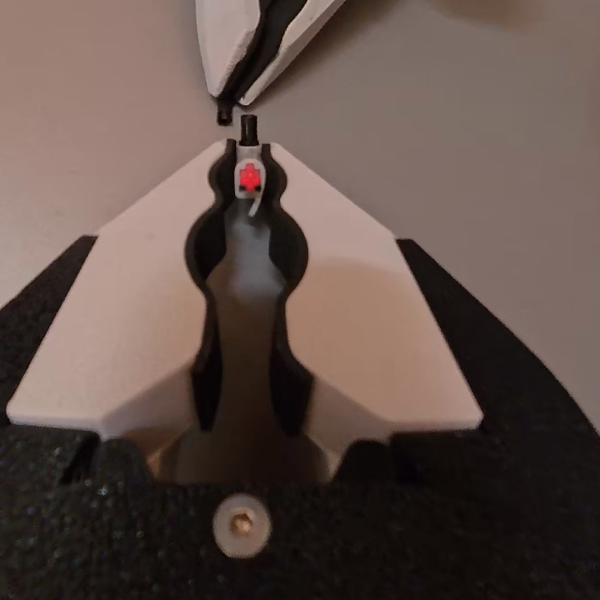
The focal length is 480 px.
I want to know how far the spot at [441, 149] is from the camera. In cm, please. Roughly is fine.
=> 17 cm from the camera.
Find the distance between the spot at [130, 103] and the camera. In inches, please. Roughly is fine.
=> The spot at [130, 103] sits about 5 in away.
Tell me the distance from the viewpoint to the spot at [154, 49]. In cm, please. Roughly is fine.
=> Its depth is about 14 cm.
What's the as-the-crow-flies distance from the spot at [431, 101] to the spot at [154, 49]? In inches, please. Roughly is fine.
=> About 4 in, straight-line.
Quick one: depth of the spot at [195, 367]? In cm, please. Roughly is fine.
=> Its depth is about 7 cm.
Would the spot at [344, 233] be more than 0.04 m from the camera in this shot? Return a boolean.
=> True
